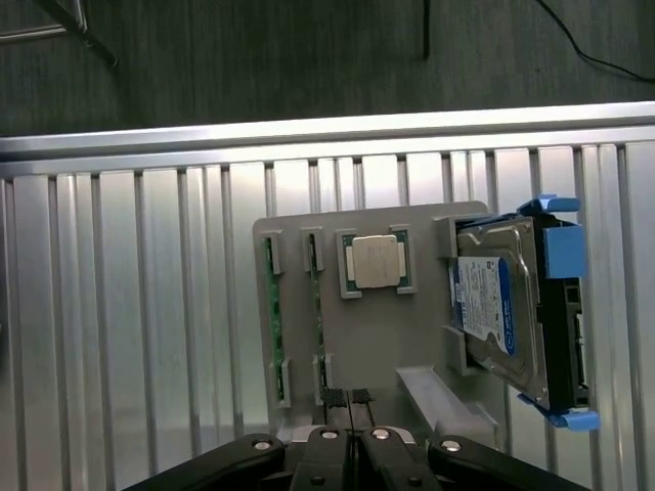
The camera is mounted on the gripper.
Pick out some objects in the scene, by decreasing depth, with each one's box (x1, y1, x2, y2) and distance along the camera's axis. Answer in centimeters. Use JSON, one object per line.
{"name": "black cable", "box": [35, 0, 118, 69], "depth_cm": 113.6}
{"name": "gray plastic tray", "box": [253, 202, 506, 431], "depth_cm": 35.3}
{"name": "green memory module", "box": [308, 233, 328, 388], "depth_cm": 34.4}
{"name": "green memory module", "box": [264, 237, 286, 401], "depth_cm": 34.0}
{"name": "computer processor chip", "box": [351, 235, 401, 288], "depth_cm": 34.0}
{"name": "hard disk drive", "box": [450, 198, 588, 413], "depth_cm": 22.8}

